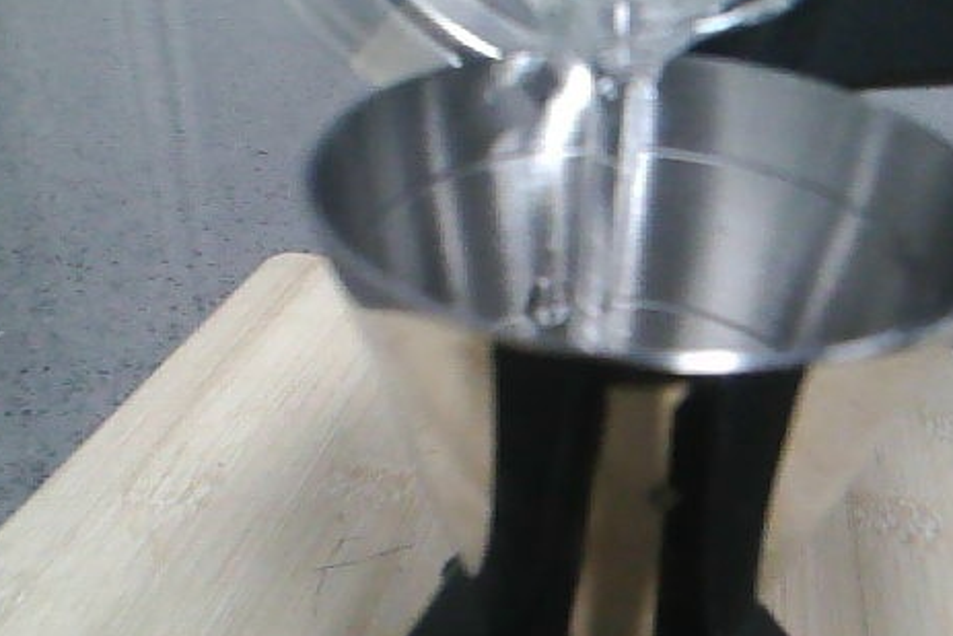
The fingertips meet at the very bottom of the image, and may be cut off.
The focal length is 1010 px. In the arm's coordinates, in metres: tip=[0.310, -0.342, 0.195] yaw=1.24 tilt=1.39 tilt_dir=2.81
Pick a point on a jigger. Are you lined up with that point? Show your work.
Jigger: at (805, 245)
Where the gripper would land if lowered vertically: (594, 626)
Offset right in the image ~ 0.014 m
Offset up in the image ~ -0.009 m, after correcting for the viewing angle (in raw pixels, the point is above the landing spot)
Image right, in the arm's axes = (cos(yaw), sin(yaw)) = (cos(1.24), sin(1.24)) = (0.325, 0.946)
Image up, in the arm's axes = (-sin(yaw), cos(yaw)) = (-0.946, 0.325)
Move = offset right * image right + offset up * image up = 0.014 * (0.325, 0.946) + (-0.009) * (-0.946, 0.325) = (0.013, 0.010) m
Goal = tip + move = (0.310, -0.342) + (0.013, 0.010) = (0.323, -0.332) m
Distance to move = sqrt(0.013**2 + 0.010**2) = 0.016 m
Lined up (within 0.02 m)? 0.016 < 0.02, so yes
